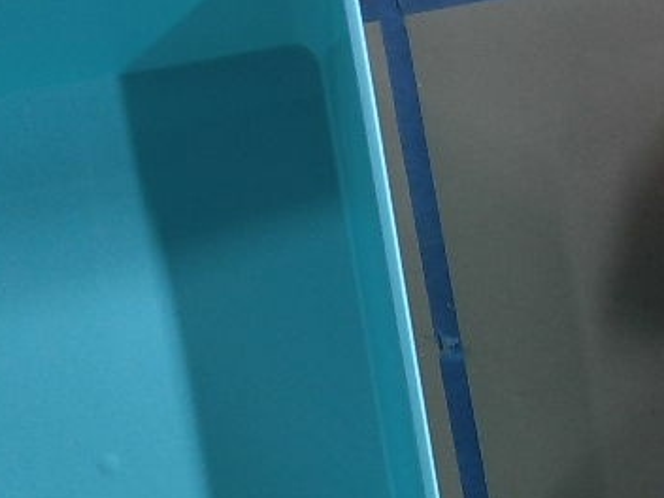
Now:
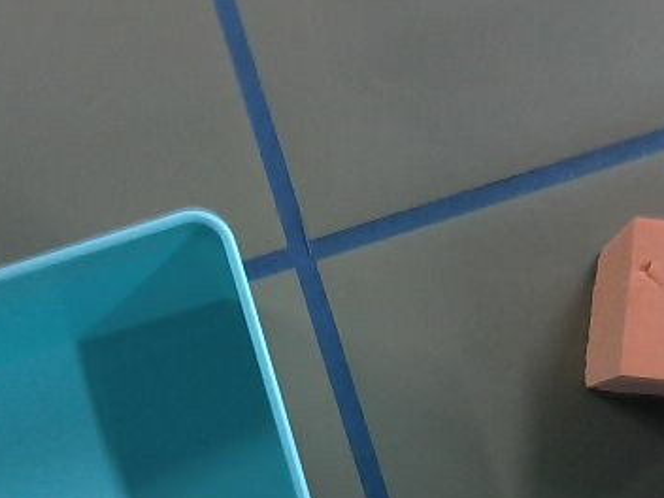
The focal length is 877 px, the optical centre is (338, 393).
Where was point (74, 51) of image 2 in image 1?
out of view
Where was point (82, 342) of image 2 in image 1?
[125, 75]
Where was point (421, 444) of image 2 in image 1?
[497, 239]
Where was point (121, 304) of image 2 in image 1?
[185, 19]
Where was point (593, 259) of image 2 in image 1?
out of view
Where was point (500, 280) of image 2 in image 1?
[612, 63]
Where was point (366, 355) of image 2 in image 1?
[450, 130]
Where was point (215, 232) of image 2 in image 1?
out of view
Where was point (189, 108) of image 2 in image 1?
out of view
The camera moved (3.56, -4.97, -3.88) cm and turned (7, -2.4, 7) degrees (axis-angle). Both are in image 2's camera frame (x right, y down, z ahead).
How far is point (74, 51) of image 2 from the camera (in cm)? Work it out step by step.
Same point in image 1: out of view, so can't triangulate
Depth ≈ 40.6 cm
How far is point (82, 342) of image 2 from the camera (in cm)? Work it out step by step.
Same point in image 1: (125, 75)
Lens distortion: small
Without the rotation = (125, 75) rotated by (-7, 2.4, -7) degrees = (141, 218)
Disparity in y = 218 − 342 = -124 px
Pixels from centre = 218 − 393 = -175 px
Depth = (focal length × move down − pixels from centre × move ahead) / disparity = (877 × (-4.97) − (-175) × (-3.88)) / (-124) = (-4358.69 − 679) / (-124) = -5037.69 / (-124) = 40.6 cm
